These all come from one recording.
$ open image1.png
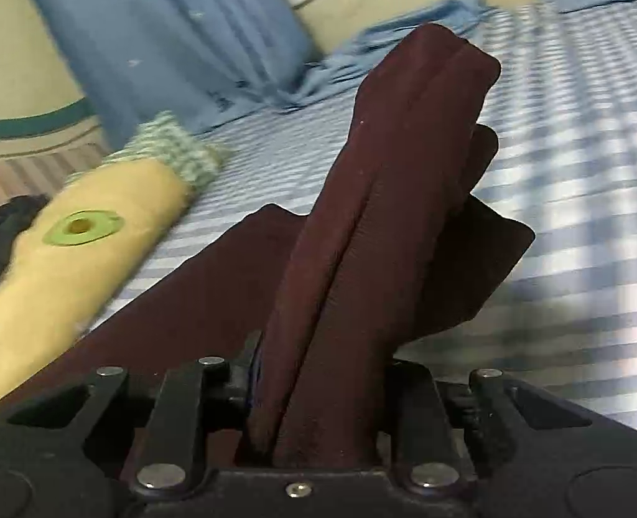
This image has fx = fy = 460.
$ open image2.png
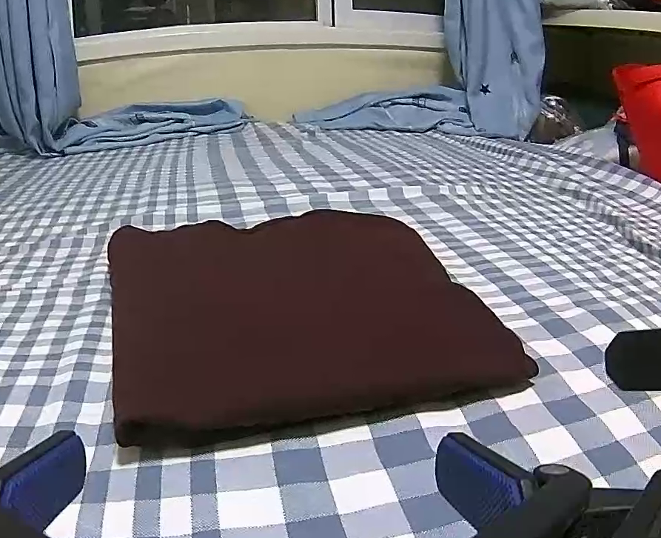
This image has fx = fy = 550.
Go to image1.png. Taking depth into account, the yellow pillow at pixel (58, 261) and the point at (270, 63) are 748 millimeters apart.
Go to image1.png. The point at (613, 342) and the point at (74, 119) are 1797 millimeters apart.
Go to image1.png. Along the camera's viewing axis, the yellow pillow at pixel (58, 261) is 731 millimeters out.
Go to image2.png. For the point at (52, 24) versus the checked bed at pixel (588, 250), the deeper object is the point at (52, 24).
